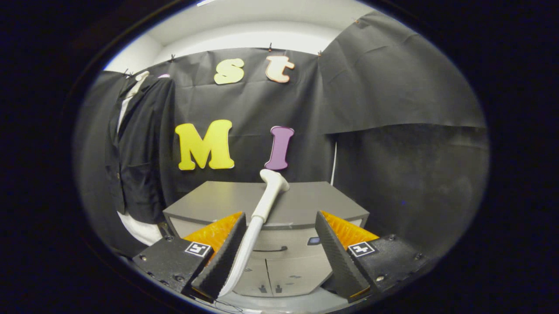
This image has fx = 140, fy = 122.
What's the depth of the grey cabinet at (301, 205) in this frame? Use centimeters. Just the number.

36.2

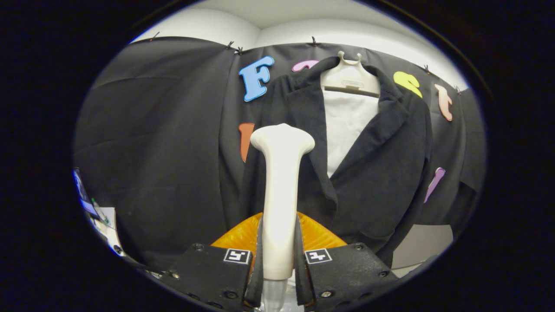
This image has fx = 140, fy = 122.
What's the depth of the steamer at (281, 190) in this frame? Use centimeters. Just the number.

12.4

